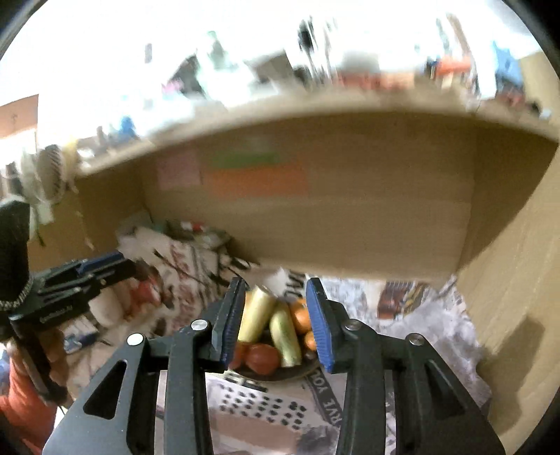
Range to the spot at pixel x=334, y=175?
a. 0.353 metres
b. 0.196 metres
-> a
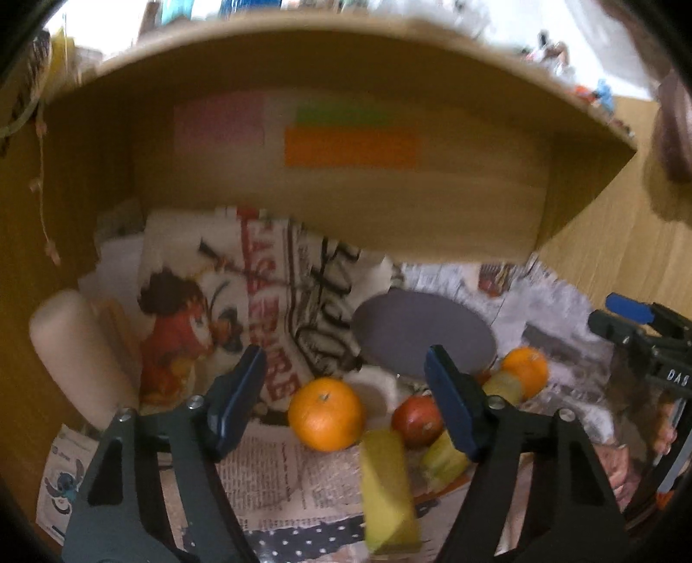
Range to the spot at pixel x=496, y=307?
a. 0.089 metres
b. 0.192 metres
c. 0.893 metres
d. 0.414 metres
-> d
